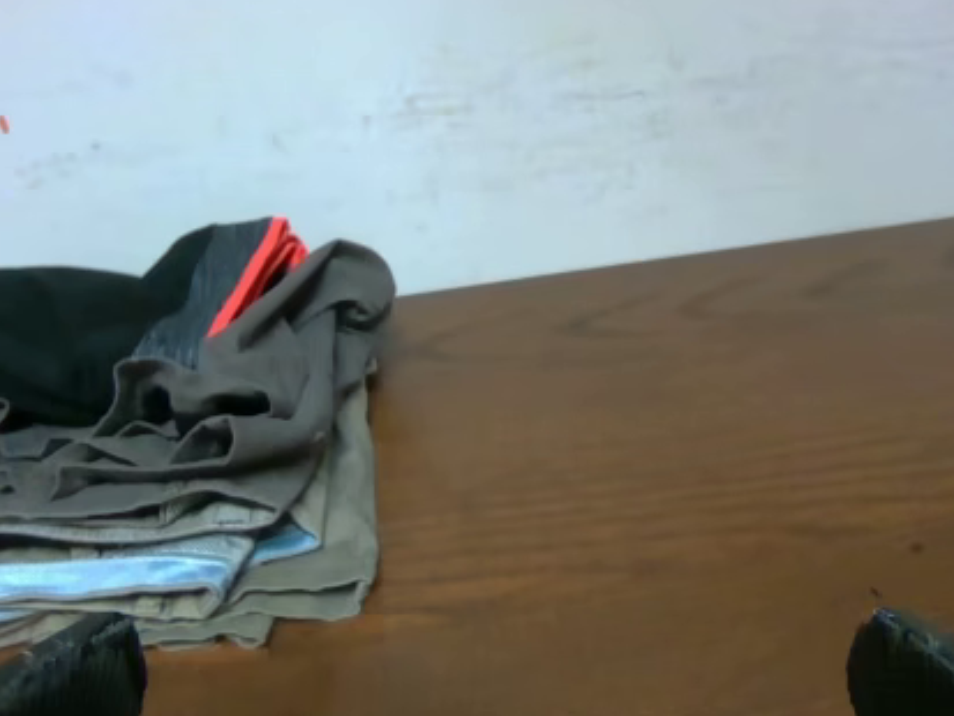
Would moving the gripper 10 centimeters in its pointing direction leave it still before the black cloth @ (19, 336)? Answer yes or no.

yes

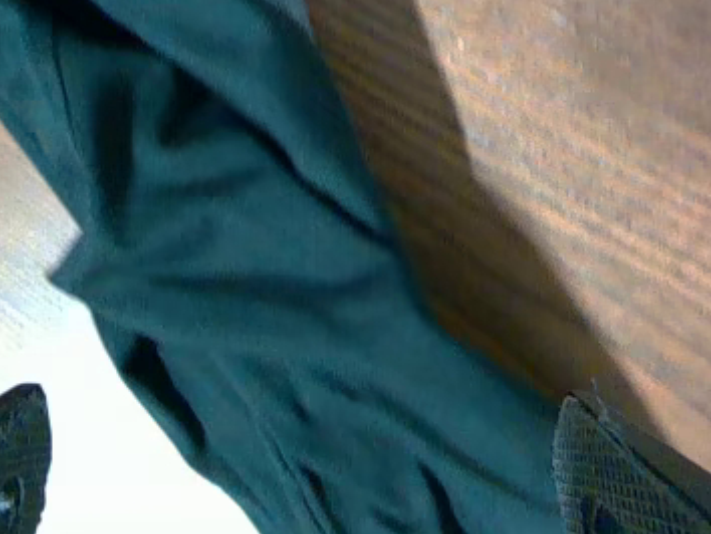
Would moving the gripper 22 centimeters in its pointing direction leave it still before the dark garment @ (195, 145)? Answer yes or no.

no

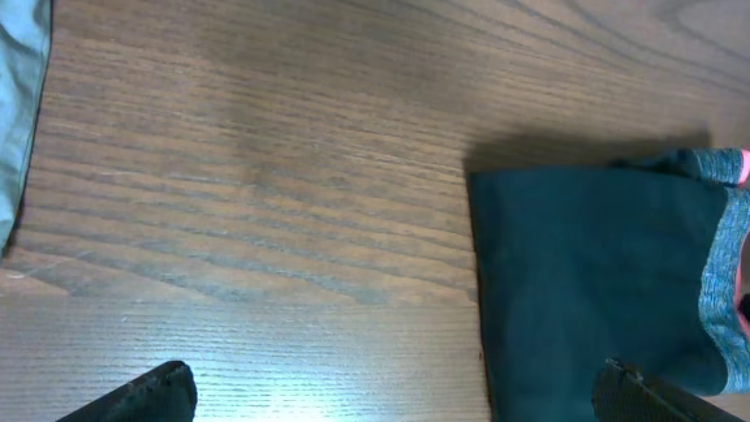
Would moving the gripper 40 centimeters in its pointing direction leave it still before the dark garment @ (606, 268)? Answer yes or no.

no

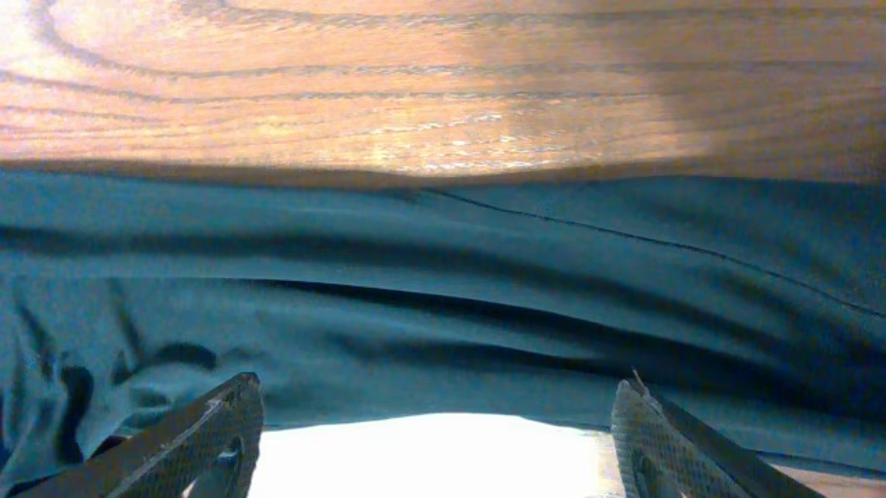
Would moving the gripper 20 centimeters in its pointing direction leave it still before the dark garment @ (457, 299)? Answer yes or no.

no

